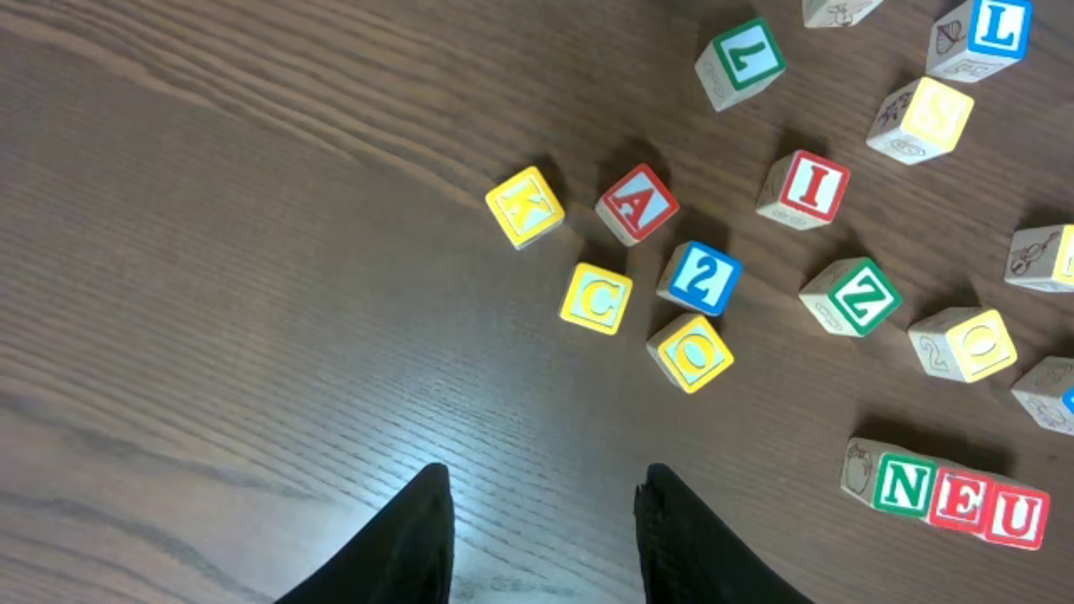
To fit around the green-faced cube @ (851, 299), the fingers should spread 40 millimetres.
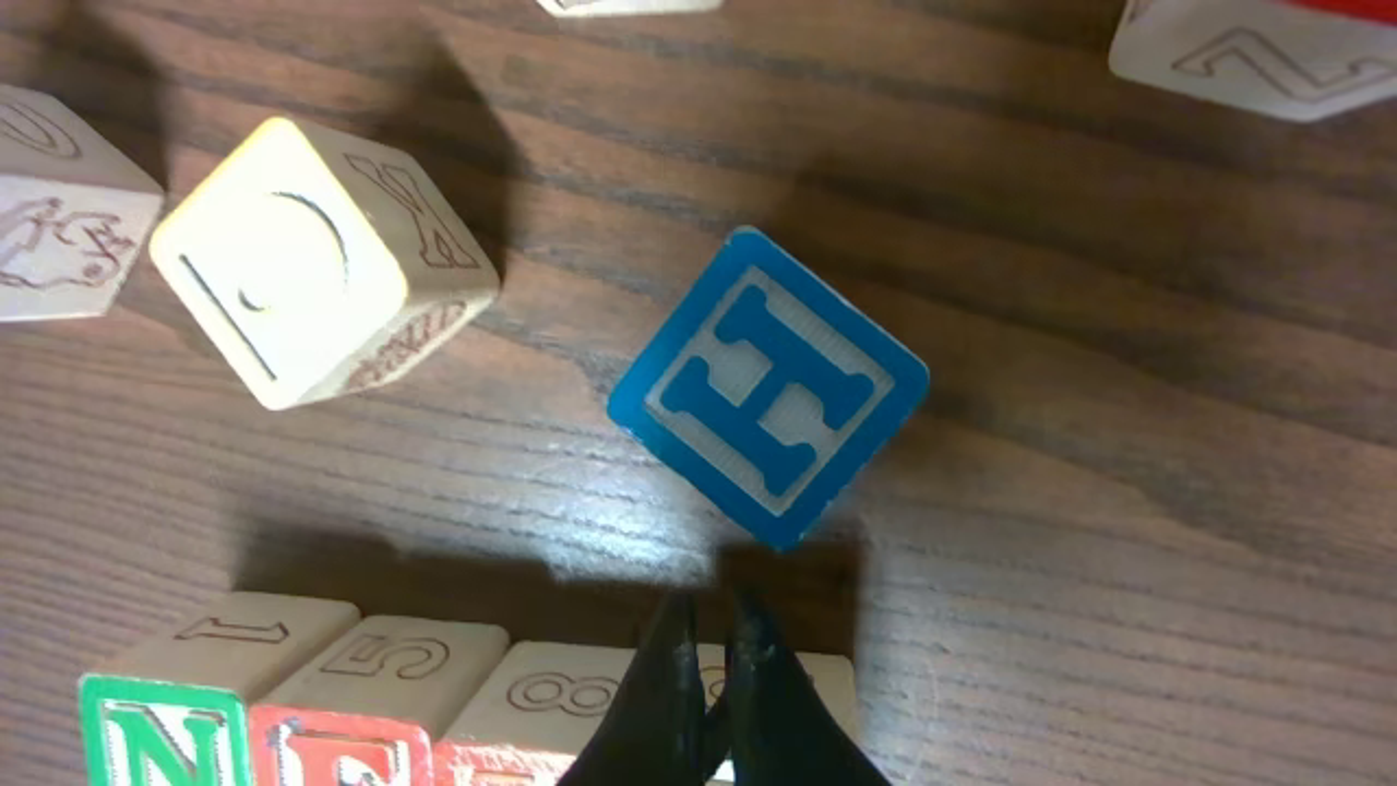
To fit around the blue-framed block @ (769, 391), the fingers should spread 30 millimetres.
